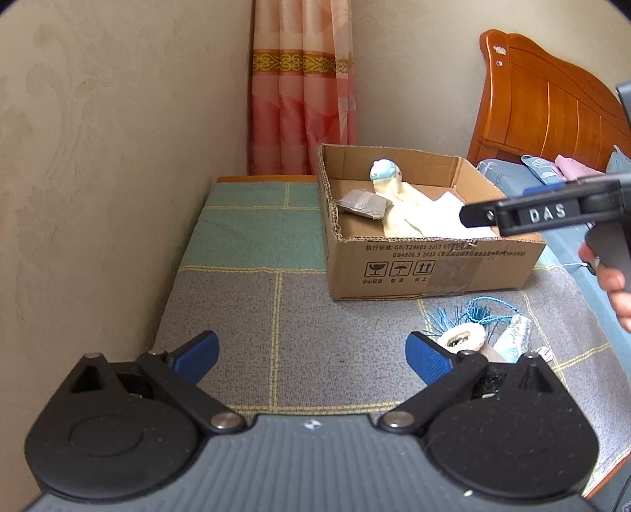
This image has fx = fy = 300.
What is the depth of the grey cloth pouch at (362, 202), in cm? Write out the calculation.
Actual size ≈ 5.4 cm
Edge pixels: (343, 197), (385, 209)
Size in pixels = √((385 − 343)² + (209 − 197)²) = 44 px
Depth = focal length × actual size ÷ size in pixels = 300 × 5.4 ÷ 44 = 36.8 cm
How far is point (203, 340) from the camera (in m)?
0.116
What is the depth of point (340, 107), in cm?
75.6
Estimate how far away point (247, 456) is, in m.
0.048
